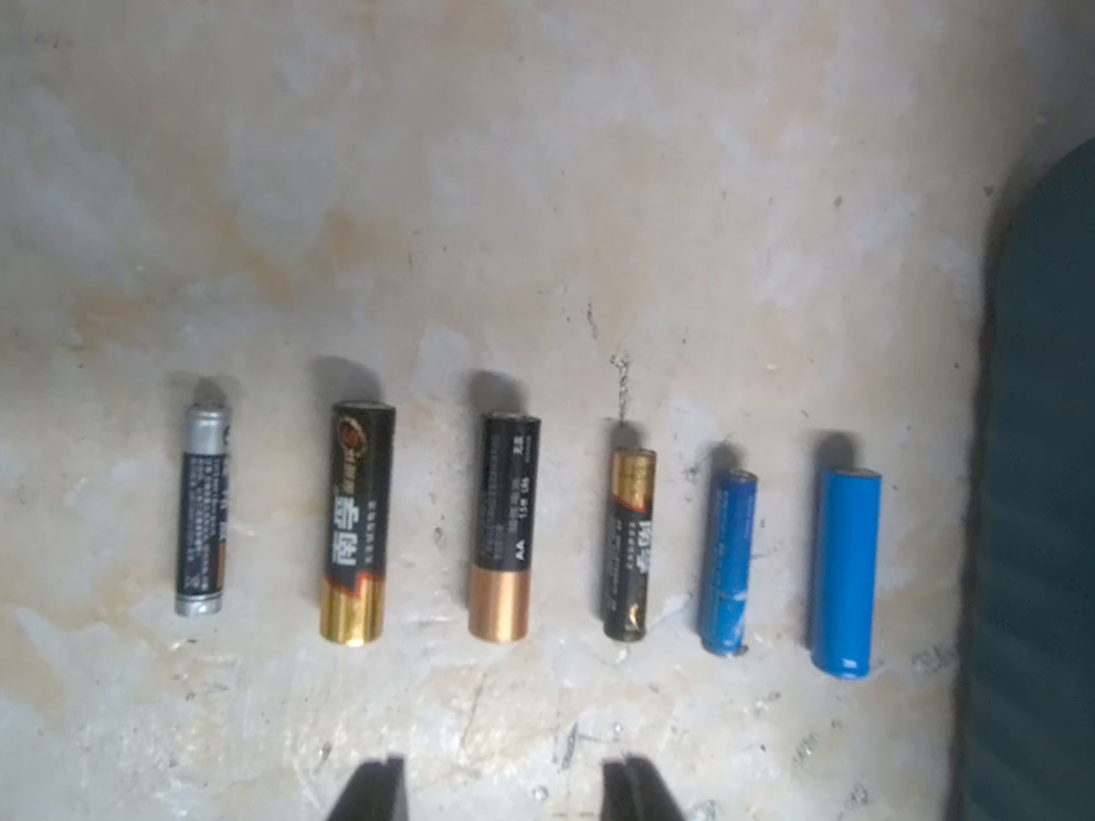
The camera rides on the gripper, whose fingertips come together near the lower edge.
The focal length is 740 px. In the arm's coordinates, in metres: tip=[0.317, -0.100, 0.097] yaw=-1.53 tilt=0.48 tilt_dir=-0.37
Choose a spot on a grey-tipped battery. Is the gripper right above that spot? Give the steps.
Grey-tipped battery: at (199, 572)
Spot straight below the gripper: (455, 589)
Gap right in the picture ≈ -0.056 m
Gap up in the picture ≈ 0.009 m
Picture right, in the arm's axes = (cos(yaw), sin(yaw)) = (cos(-1.53), sin(-1.53)) = (0.041, -0.999)
Picture up, in the arm's axes = (-sin(yaw), cos(yaw)) = (0.999, 0.041)
Move = gap right * picture right + gap up * picture up = -0.056 * (0.041, -0.999) + 0.009 * (0.999, 0.041) = (0.007, 0.056) m
Goal = tip + move = (0.317, -0.100) + (0.007, 0.056) = (0.324, -0.044) m
Distance to move = sqrt(0.007^2 + 0.056^2) = 0.056 m
Lined up (within 0.02 m)? 0.056 >= 0.02, so no
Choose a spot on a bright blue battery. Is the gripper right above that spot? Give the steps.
Bright blue battery: at (848, 554)
Spot straight below the gripper: (455, 589)
Gap right in the picture ≈ 0.095 m
Gap up in the picture ≈ 0.005 m
Picture right, in the arm's axes = (cos(yaw), sin(yaw)) = (cos(-1.53), sin(-1.53)) = (0.041, -0.999)
Picture up, in the arm's axes = (-sin(yaw), cos(yaw)) = (0.999, 0.041)
Move = gap right * picture right + gap up * picture up = 0.095 * (0.041, -0.999) + 0.005 * (0.999, 0.041) = (0.009, -0.095) m
Goal = tip + move = (0.317, -0.100) + (0.009, -0.095) = (0.326, -0.195) m
Distance to move = sqrt(0.009^2 + (-0.095)^2) = 0.095 m
Lined up (within 0.02 m)? 0.095 >= 0.02, so no
